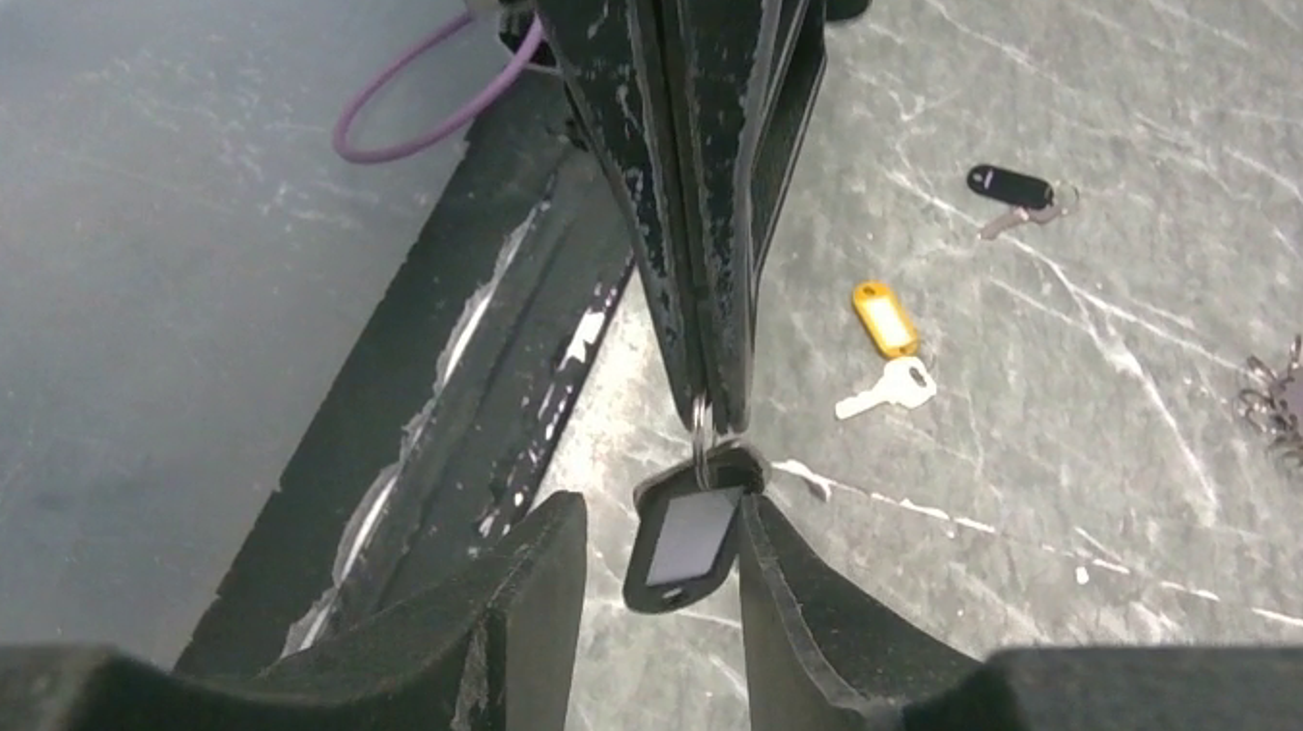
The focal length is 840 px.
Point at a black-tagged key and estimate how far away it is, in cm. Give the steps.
Position in the image: (1000, 184)
Edges: (968, 176), (1053, 199)
Size in pixels = √((1053 − 968)² + (199 − 176)²) = 88 px
Real size ≈ 5.0 cm
Distance = focal length × real size / size in pixels = 840 × 5.0 / 88 = 47.7 cm
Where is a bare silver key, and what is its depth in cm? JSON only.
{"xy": [904, 386], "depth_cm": 42.7}
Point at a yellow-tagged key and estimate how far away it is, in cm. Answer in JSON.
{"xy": [881, 313], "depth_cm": 44.2}
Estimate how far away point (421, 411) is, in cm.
41.9
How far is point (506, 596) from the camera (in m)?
0.095
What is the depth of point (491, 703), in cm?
8.1
